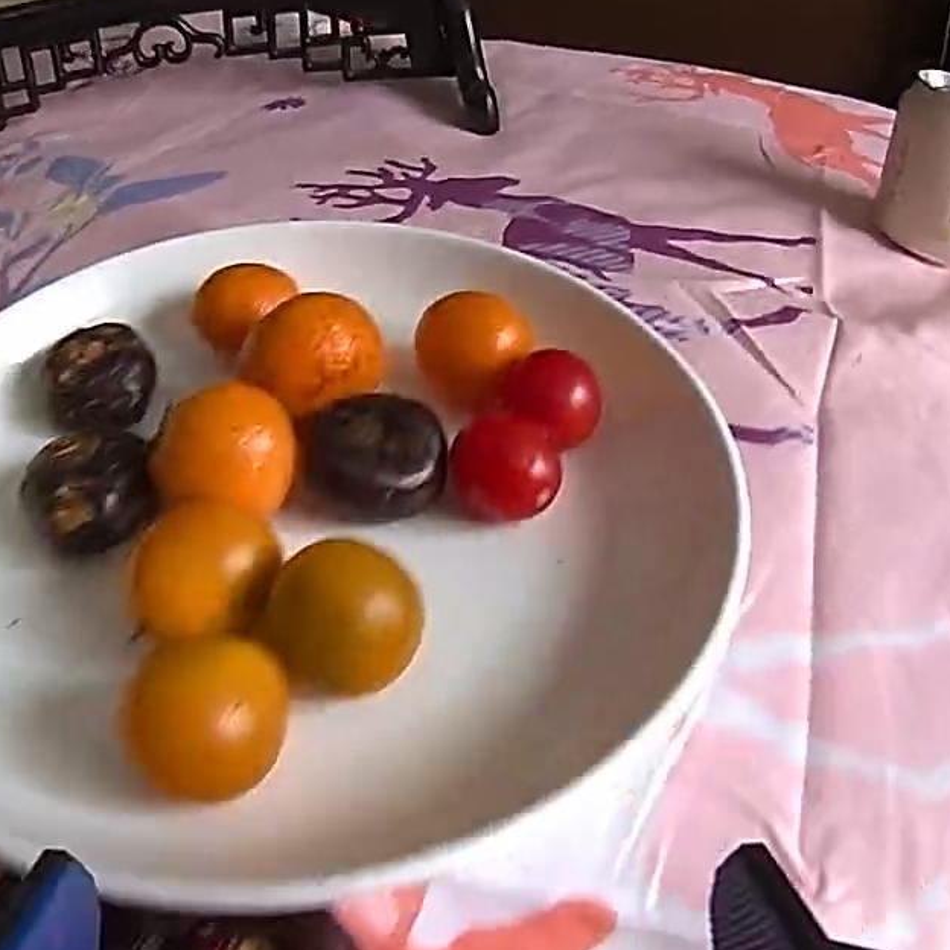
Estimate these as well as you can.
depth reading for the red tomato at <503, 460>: 248mm
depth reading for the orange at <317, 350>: 259mm
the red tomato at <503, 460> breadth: 30mm
